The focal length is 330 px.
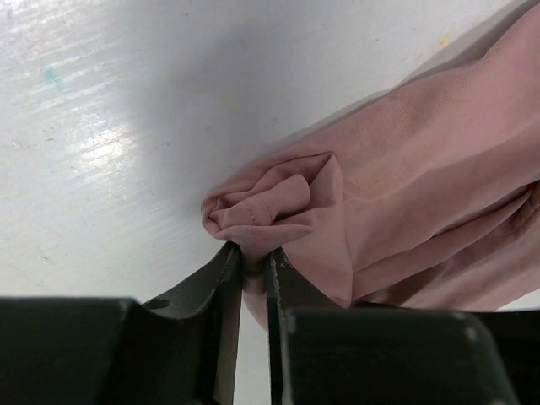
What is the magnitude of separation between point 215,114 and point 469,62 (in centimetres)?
10.9

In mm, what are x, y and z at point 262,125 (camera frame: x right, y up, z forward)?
(-2, 32, 134)

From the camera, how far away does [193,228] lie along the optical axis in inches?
6.20

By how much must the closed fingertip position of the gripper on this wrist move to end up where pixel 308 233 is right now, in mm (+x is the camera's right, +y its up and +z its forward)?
(24, 5, 2)

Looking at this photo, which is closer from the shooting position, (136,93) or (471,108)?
(136,93)

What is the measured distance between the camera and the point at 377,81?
13.5 cm

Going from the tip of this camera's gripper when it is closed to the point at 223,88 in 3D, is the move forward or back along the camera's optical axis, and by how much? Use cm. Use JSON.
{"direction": "back", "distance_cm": 2.8}

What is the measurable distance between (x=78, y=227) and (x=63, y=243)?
0.037 ft

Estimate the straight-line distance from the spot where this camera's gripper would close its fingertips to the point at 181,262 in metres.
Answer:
0.045

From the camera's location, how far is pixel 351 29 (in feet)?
0.394

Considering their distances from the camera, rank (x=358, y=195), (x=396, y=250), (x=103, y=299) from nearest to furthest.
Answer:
1. (x=103, y=299)
2. (x=358, y=195)
3. (x=396, y=250)

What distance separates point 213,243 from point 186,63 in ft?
0.284

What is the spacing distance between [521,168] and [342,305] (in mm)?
124

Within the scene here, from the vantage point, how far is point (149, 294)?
0.580 feet

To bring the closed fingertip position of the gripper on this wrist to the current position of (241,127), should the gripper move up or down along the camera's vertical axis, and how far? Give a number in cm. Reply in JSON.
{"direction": "up", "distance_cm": 4.8}

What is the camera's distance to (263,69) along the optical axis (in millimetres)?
121

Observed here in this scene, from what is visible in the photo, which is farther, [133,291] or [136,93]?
[133,291]

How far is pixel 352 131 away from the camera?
141 millimetres

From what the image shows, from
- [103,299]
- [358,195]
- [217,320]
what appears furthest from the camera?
[358,195]

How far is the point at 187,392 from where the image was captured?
6.2 centimetres

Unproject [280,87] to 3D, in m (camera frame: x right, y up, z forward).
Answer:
(0.005, 0.045, 0.126)

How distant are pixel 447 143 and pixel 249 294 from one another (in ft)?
0.380

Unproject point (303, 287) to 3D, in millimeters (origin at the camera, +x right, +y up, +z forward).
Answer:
(9, -22, 88)

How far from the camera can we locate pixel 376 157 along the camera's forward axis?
14.9 centimetres

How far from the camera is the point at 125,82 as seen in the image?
0.111 m

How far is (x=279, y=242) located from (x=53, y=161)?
3.65 inches
